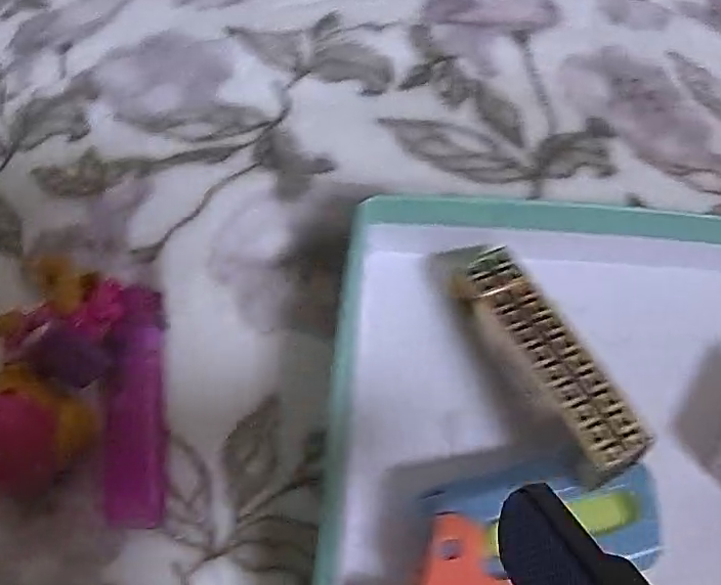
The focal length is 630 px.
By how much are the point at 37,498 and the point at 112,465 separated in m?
0.032

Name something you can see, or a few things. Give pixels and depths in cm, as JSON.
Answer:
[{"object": "gold-and-cream lattice bar", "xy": [552, 366], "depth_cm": 16.9}, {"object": "magenta plastic bar", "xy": [136, 416], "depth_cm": 18.0}]

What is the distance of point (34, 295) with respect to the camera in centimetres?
20.6

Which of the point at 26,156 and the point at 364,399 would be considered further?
the point at 26,156

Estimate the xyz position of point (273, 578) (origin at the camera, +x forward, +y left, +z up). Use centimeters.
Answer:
(16.8, 2.2, -8.3)

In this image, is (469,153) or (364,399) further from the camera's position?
(469,153)

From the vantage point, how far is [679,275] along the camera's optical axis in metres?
0.211

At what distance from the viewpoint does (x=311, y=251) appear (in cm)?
21.4

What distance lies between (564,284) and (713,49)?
0.578ft

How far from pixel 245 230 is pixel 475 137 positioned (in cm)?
9.7

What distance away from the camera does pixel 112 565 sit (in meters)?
0.167

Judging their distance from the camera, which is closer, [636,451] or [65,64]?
[636,451]

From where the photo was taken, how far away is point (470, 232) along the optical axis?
201mm

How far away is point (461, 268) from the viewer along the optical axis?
19.3 cm

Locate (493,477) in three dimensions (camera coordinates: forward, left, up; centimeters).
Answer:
(16.8, -3.8, -5.1)

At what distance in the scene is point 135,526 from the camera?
16.9cm

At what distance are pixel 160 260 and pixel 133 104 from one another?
0.233 ft

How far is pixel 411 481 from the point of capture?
0.180 meters
